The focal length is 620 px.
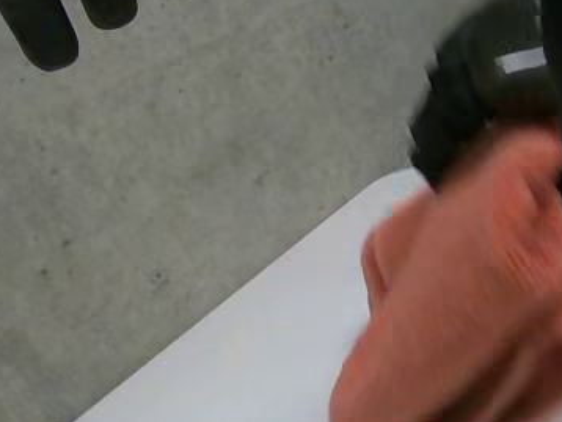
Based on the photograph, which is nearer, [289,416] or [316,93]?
[289,416]

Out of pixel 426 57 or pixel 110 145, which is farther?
pixel 426 57

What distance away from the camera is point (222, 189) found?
814mm

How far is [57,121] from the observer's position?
0.680 metres

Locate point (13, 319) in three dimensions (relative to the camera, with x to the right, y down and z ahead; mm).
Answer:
(-273, 110, 634)

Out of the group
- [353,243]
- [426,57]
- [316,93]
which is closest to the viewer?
[353,243]

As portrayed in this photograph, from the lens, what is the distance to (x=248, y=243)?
83.5 cm

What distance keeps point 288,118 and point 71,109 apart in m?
0.322

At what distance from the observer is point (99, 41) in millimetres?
719

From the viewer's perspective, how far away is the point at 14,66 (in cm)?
65.6

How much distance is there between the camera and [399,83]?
1.077 meters

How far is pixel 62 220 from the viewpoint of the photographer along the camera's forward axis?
0.675 m

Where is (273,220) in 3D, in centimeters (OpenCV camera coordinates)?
(-0.9, 1.3, 86.7)

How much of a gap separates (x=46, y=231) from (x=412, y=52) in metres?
0.731

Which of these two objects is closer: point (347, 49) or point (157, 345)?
point (157, 345)

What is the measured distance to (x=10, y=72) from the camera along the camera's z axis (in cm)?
65.1

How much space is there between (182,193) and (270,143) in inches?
6.48

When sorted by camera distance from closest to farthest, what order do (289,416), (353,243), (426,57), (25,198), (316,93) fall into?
1. (289,416)
2. (25,198)
3. (353,243)
4. (316,93)
5. (426,57)

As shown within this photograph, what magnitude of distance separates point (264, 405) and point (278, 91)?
507mm

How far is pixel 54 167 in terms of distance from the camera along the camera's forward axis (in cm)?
67.4

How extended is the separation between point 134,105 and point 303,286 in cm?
29.6

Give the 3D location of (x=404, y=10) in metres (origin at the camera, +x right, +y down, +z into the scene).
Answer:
(0.224, -0.366, 1.107)

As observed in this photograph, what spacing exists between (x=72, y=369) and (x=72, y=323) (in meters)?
0.048
